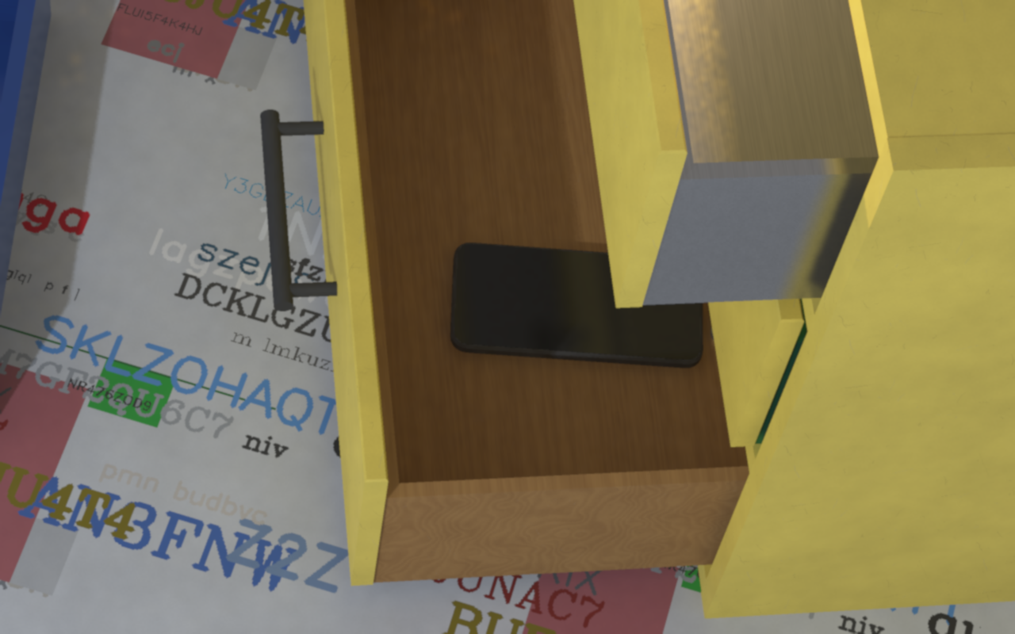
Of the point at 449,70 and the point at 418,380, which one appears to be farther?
the point at 449,70

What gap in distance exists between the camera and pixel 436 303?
63.17 inches

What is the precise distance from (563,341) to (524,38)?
0.216 metres

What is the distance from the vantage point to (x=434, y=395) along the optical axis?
62.02 inches

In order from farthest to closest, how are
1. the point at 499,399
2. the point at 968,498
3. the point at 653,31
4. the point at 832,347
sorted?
the point at 499,399 > the point at 968,498 > the point at 832,347 > the point at 653,31

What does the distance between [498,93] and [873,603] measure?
385mm

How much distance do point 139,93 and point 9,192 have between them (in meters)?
0.134

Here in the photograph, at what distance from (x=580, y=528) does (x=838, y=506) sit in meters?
0.143

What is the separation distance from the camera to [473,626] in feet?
5.019

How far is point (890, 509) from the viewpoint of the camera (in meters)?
1.438

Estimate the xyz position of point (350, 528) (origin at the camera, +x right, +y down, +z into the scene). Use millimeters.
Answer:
(-86, 115, 1505)

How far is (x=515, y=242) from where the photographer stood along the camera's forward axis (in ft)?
5.348

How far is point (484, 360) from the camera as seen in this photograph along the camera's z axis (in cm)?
159.0

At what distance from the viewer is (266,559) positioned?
1537mm

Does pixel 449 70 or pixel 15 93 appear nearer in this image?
pixel 15 93

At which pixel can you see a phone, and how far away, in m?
(562, 310), 1.601 m

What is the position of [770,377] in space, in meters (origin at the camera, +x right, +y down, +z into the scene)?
(0.127, 0.029, 1.343)

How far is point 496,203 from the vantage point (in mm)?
1642
